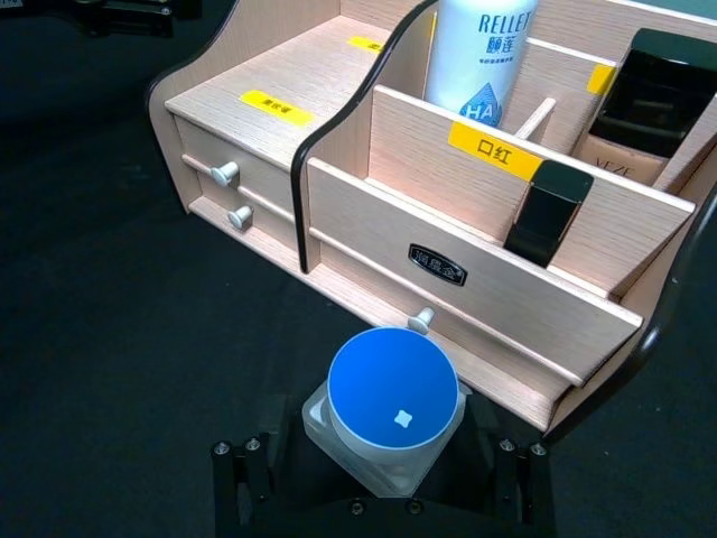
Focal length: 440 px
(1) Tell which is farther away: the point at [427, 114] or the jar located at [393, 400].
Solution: the point at [427, 114]
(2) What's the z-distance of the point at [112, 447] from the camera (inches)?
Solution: 8.4 in
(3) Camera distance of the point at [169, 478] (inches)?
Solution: 8.1 in
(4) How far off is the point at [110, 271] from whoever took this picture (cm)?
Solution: 28.2 cm
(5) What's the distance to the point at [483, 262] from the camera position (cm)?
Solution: 18.6 cm
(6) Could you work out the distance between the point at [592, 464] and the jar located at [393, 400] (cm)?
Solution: 11.5 cm
